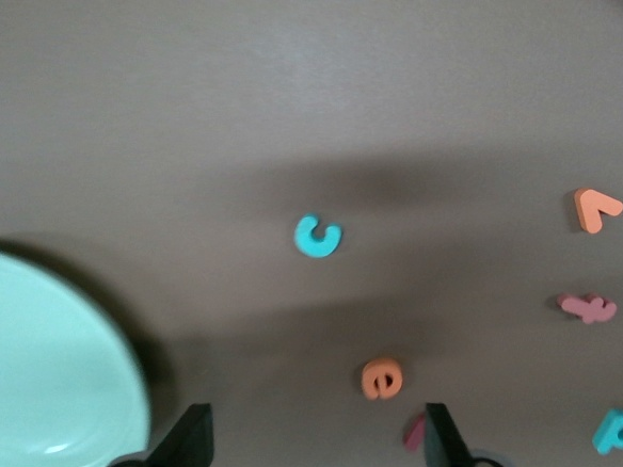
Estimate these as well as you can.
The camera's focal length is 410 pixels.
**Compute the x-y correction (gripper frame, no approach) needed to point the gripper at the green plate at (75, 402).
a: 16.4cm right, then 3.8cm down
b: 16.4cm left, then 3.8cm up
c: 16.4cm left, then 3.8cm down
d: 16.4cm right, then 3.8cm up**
c

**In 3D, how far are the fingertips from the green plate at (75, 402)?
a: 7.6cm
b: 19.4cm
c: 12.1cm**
b

